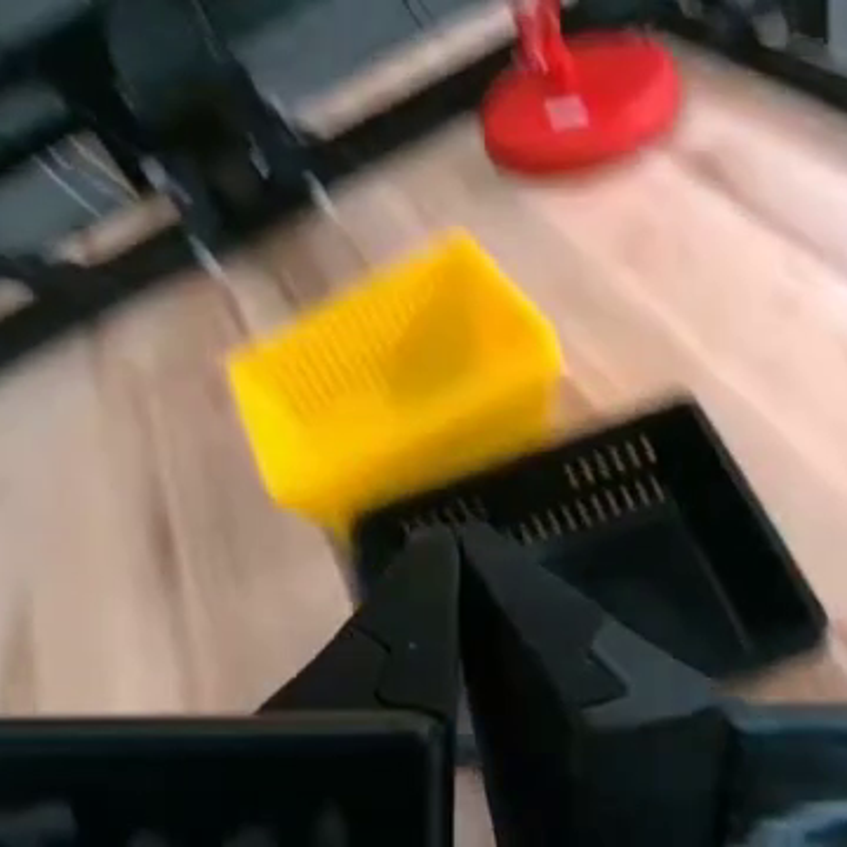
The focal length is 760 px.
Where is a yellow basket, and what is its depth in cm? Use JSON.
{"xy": [408, 375], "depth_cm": 44.9}
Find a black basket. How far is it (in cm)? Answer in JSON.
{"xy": [608, 530], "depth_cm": 35.1}
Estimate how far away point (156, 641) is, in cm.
41.5
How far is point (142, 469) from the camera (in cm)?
51.3
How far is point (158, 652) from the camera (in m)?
0.410
